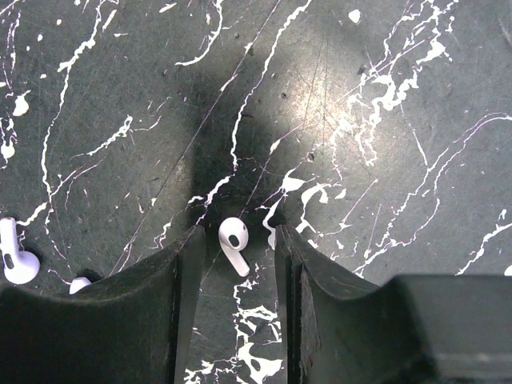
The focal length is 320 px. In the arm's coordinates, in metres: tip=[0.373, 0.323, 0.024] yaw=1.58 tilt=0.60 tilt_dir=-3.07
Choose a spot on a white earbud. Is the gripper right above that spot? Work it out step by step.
White earbud: at (234, 234)
Going straight down, the gripper lands at: (239, 230)
Offset right in the image ≈ -0.002 m
Offset up in the image ≈ 0.000 m
Image right, in the arm's axes = (cos(yaw), sin(yaw)) = (cos(1.58), sin(1.58)) = (-0.009, 1.000)
Image up, in the arm's axes = (-sin(yaw), cos(yaw)) = (-1.000, -0.009)
Move = offset right · image right + offset up · image up = -0.002 · (-0.009, 1.000) + 0.000 · (-1.000, -0.009) = (0.000, -0.002) m
Goal = tip + move = (0.373, 0.323) + (0.000, -0.002) = (0.373, 0.321) m
Distance to move = √(0.000² + (-0.002)²) = 0.002 m
Lined up (within 0.02 m)? 0.002 < 0.02, so yes
